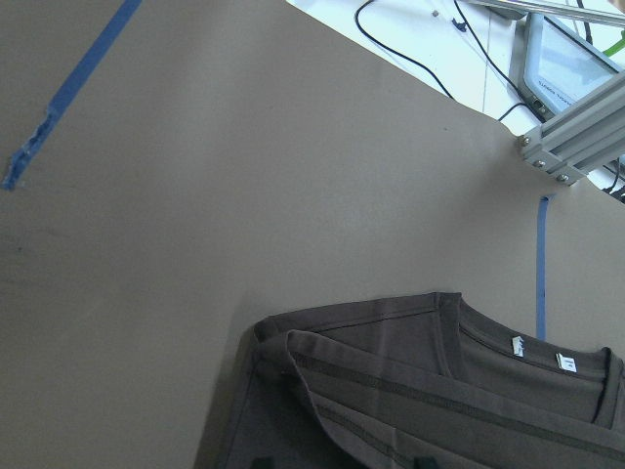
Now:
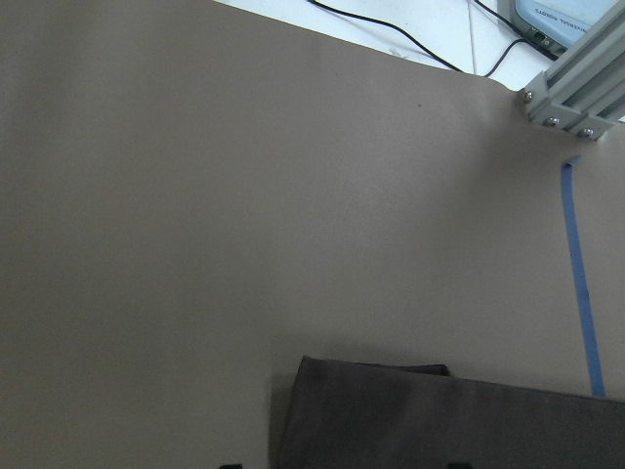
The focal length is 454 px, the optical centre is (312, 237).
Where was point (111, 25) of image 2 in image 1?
[237, 16]
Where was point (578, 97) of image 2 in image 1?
[562, 148]
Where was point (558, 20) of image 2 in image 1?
[555, 94]
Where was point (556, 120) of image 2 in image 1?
[543, 163]
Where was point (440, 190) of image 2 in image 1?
[452, 193]
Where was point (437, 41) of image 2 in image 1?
[458, 88]
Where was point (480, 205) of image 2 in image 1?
[478, 211]
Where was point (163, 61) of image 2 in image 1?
[270, 51]
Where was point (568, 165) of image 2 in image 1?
[546, 199]
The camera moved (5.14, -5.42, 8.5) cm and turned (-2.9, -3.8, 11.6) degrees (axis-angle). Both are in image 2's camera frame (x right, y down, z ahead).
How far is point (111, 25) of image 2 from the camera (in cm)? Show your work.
In image 1: (237, 16)
Lens distortion: small
Without the rotation = (237, 16) rotated by (2.9, 3.8, -11.6) degrees = (220, 7)
Parallax in x = 220 - 111 = 109 px
Pixels from centre = 220 - 312 = -92 px
Depth = (focal length * move right - pixels from centre * move ahead) / parallax = (454 * 5.14 - (-92) * 8.5) / 109 = (2333.56 - (-782)) / 109 = 3115.56 / 109 = 28.6 cm
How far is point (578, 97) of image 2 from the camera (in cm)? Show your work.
In image 1: (562, 148)
Lens distortion: small
Without the rotation = (562, 148) rotated by (2.9, 3.8, -11.6) degrees = (580, 66)
Parallax in y = 66 - 97 = -31 px
Pixels from centre = 66 - 237 = -171 px
Depth = (focal length * move down - pixels from centre * move ahead) / parallax = (454 * (-5.42) - (-171) * 8.5) / (-31) = (-2460.68 - (-1453.5)) / (-31) = -1007.18 / (-31) = 32.5 cm
